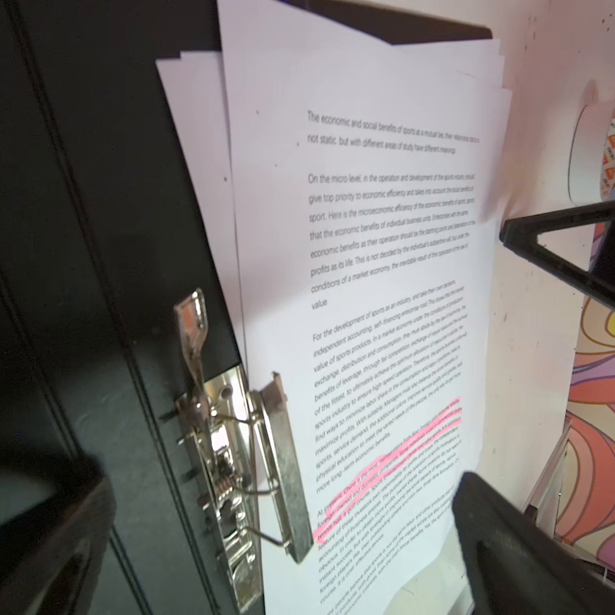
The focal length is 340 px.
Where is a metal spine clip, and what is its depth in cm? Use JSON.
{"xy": [228, 415], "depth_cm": 12.1}
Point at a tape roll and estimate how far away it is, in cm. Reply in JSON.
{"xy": [597, 139], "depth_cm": 32.8}
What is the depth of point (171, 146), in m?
0.095
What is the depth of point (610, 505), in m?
0.616
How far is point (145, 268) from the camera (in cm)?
9.6
